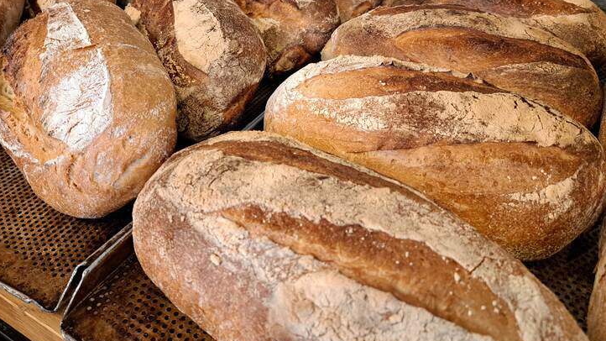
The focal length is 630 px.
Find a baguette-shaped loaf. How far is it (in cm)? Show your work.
Pixel: (331, 259)
Edge pixels: (136, 206), (586, 337)
Apparent size = √((586 − 136)² + (337 − 206)²) = 469 px
True size ≈ 32.7 cm
Distance = focal length × true size ÷ apparent size = 630 × 32.7 ÷ 469 = 43.9 cm
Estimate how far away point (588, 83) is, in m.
0.624
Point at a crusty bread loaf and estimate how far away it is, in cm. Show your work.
Pixel: (477, 53)
Edge pixels: (341, 25), (598, 83)
Apparent size = √((598 − 341)² + (83 − 25)²) = 263 px
True size ≈ 26.6 cm
Distance = focal length × true size ÷ apparent size = 630 × 26.6 ÷ 263 = 63.7 cm
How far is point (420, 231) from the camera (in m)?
0.439
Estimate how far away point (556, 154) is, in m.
0.524
